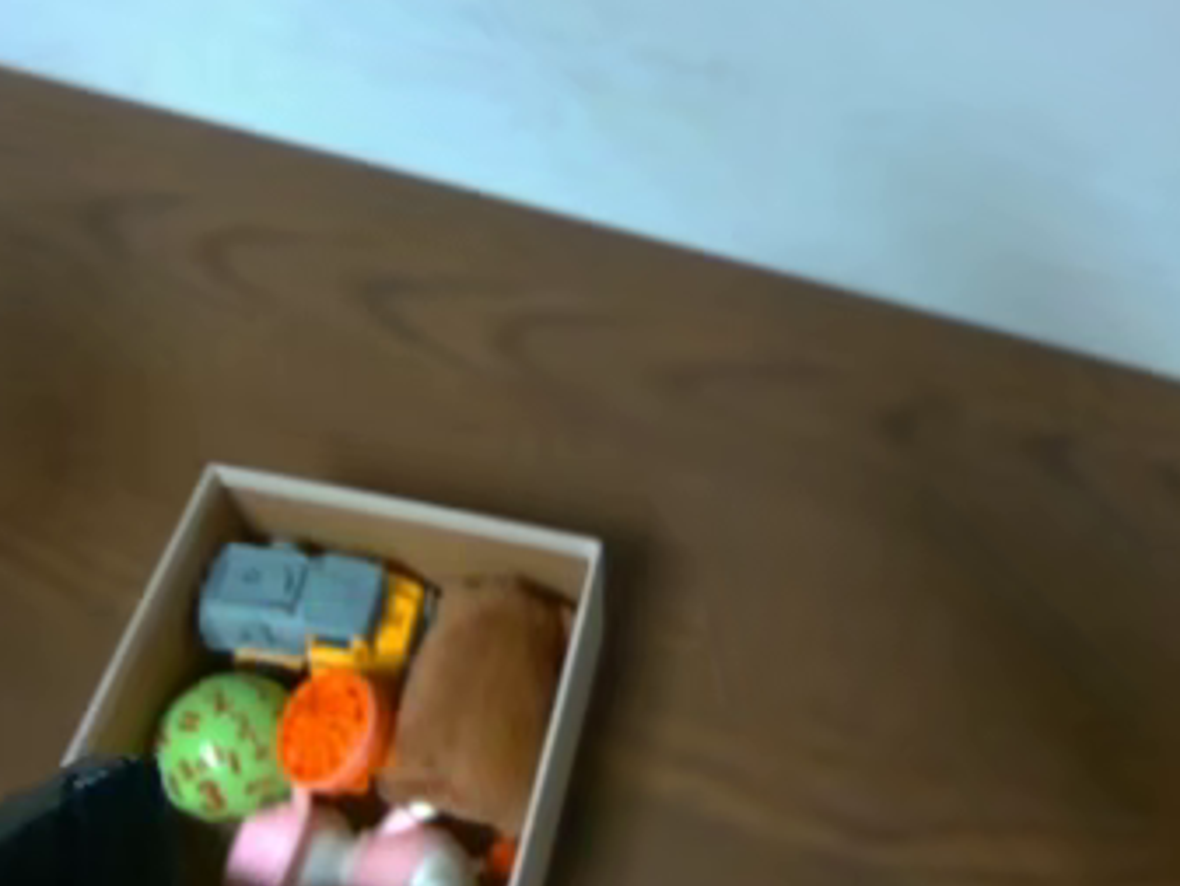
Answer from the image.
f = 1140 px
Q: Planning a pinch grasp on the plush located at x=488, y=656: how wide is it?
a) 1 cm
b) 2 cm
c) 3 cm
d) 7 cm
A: d
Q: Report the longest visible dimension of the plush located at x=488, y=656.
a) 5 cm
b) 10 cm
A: b
